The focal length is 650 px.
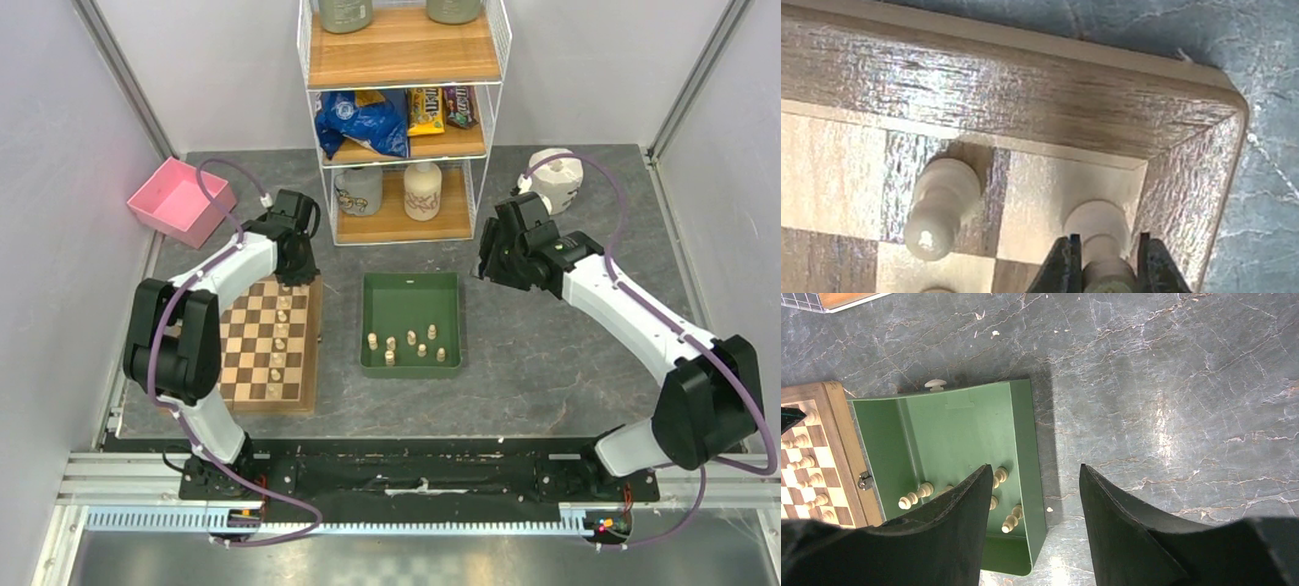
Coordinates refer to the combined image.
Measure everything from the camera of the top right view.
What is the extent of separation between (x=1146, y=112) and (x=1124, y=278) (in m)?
0.043

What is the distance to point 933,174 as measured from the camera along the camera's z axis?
0.514 feet

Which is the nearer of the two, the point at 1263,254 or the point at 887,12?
the point at 887,12

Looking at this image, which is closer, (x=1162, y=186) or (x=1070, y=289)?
(x=1070, y=289)

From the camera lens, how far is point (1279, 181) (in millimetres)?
185

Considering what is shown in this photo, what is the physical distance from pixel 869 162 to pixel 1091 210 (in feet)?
0.180

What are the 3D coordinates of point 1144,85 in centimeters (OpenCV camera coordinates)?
(2.5, -1.4, 15.3)

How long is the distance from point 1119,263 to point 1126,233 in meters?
0.026

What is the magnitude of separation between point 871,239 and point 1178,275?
88mm

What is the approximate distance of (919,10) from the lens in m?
0.171

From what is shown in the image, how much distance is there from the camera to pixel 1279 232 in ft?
0.626

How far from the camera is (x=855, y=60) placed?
0.507ft

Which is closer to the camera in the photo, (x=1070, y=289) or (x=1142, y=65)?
(x=1070, y=289)

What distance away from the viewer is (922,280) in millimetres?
175

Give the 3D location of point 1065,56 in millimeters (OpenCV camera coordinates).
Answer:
(6, -21, 155)

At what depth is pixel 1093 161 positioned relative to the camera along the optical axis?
0.524 ft

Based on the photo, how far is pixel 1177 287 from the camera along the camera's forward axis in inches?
4.20
